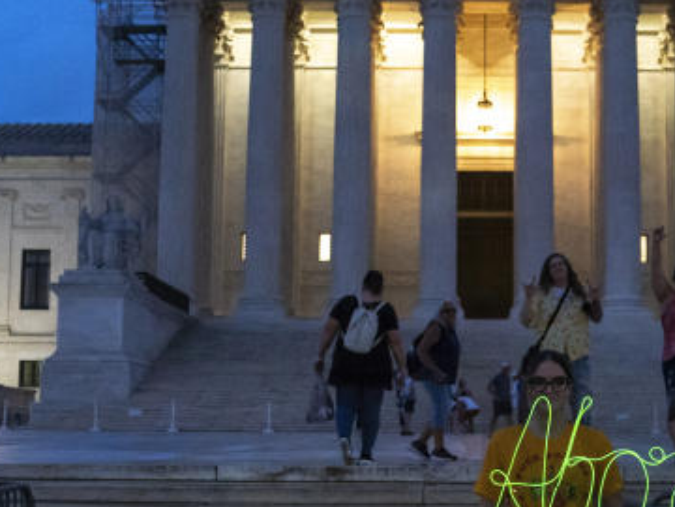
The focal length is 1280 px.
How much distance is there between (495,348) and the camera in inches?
1223

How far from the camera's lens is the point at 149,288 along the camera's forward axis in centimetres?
3040

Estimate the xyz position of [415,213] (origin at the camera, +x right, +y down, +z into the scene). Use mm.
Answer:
(2558, -1309, 41760)

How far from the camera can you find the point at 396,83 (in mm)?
42714

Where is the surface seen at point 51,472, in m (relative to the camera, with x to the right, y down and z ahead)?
(-2.37, 1.83, 10.92)

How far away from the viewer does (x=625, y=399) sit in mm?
25538

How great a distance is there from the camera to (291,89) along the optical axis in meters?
38.5

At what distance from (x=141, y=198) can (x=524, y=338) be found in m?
21.6

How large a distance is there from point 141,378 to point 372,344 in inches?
678

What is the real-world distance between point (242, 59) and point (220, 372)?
16552 mm

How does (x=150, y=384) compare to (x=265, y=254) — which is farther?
(x=265, y=254)

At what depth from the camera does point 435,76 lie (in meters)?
35.7

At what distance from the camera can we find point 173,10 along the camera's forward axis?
37.0 m

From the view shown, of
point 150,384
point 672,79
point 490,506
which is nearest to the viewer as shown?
point 490,506

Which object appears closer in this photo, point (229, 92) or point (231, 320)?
point (231, 320)

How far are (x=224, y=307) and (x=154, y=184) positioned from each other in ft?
31.6

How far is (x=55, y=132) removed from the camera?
57871 mm

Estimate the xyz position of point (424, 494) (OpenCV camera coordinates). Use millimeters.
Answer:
(713, 1974, 10379)

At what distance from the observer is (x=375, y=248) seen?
41743mm

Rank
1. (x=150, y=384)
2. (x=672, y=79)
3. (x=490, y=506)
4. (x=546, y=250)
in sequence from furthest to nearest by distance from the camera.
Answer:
(x=672, y=79) → (x=546, y=250) → (x=150, y=384) → (x=490, y=506)

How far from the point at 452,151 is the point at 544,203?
296 centimetres

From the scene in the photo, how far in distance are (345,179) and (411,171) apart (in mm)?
6857
